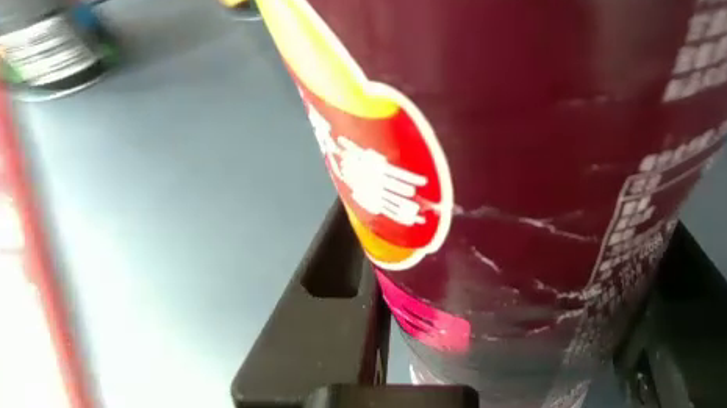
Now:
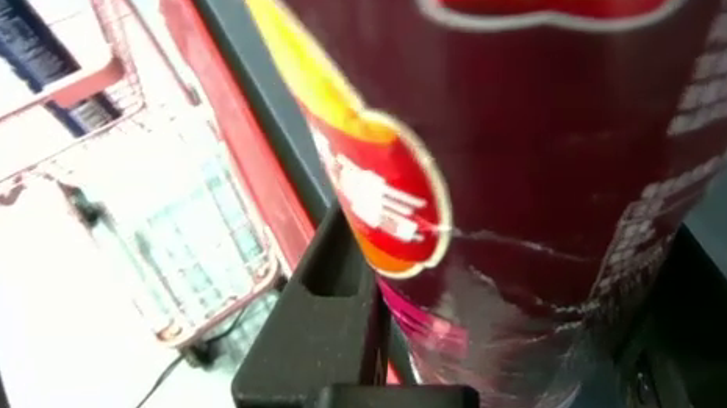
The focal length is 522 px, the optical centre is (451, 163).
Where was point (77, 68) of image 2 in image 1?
out of view
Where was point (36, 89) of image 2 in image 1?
out of view
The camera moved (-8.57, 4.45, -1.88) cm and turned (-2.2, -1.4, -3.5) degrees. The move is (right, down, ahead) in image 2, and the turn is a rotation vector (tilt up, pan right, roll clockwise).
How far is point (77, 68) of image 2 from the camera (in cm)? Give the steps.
Match in image 1: out of view, so can't triangulate
Depth ≈ 59.7 cm
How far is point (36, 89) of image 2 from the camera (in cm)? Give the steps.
Match in image 1: out of view, so can't triangulate
Depth ≈ 58.3 cm
